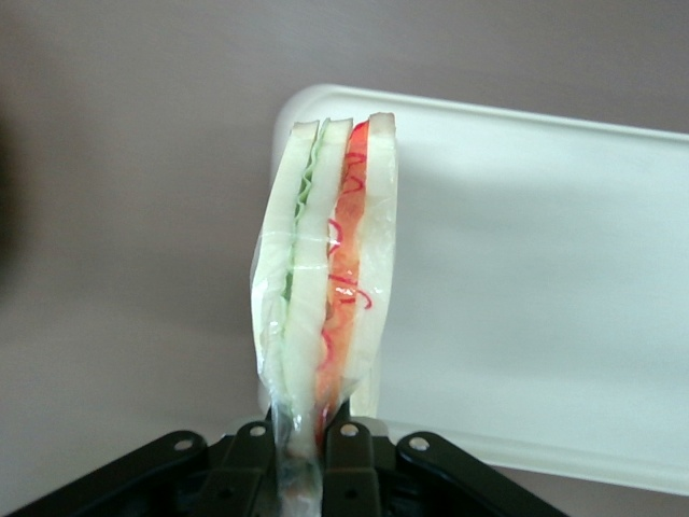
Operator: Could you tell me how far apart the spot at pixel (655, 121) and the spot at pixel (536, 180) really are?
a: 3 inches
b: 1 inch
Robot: a: 3 inches
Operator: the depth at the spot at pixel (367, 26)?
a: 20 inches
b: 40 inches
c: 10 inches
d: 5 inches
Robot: c: 10 inches
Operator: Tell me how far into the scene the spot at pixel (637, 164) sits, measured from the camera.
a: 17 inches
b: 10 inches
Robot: b: 10 inches
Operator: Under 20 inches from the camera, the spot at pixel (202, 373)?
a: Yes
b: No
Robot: a: Yes
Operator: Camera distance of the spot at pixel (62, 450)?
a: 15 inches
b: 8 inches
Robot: a: 15 inches
